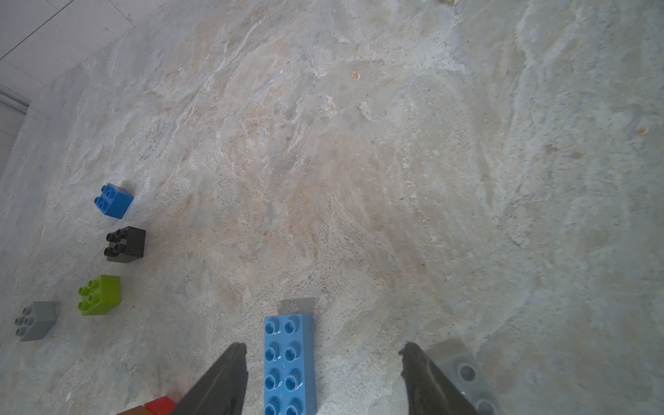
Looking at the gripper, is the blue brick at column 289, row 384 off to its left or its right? left
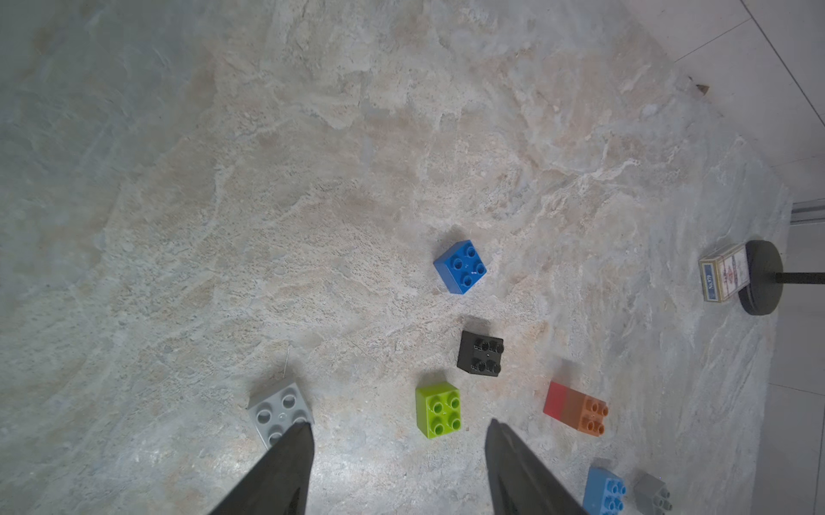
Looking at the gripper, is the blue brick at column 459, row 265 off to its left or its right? right
